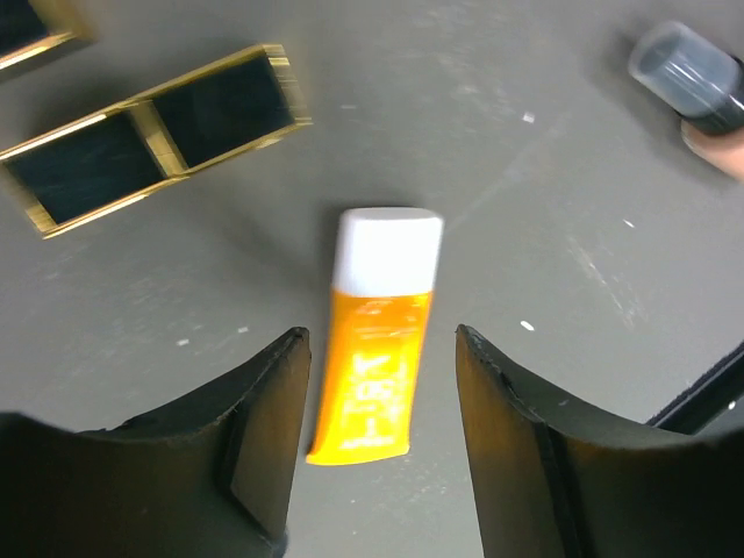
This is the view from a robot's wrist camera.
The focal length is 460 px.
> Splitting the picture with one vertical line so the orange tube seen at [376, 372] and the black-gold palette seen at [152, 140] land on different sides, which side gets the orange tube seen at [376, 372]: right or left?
right
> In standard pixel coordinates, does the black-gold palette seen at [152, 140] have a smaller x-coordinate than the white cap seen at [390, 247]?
yes
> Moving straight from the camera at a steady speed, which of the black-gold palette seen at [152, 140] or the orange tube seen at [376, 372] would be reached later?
the orange tube
